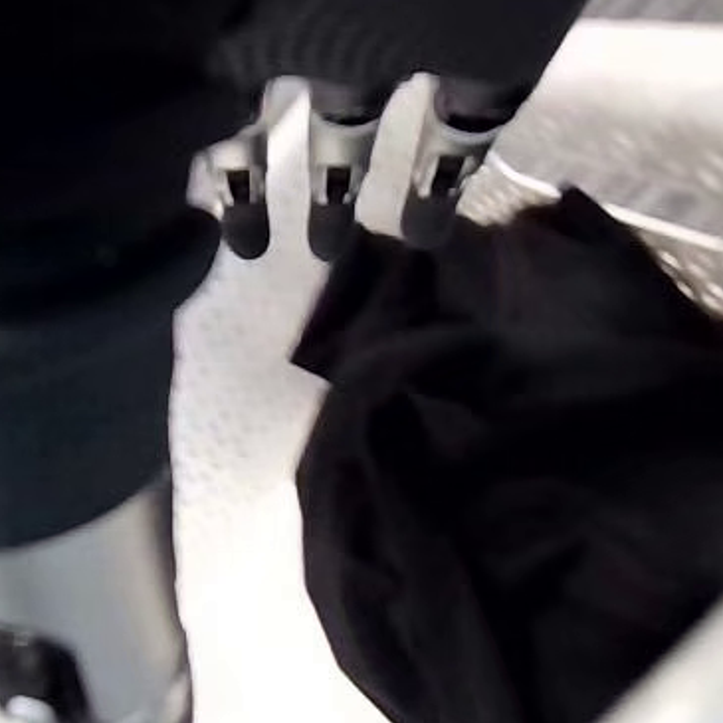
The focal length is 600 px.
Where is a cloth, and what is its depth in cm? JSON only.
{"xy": [500, 517], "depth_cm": 20.1}
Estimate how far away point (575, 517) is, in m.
0.191
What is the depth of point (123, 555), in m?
0.070
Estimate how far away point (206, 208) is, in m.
0.065
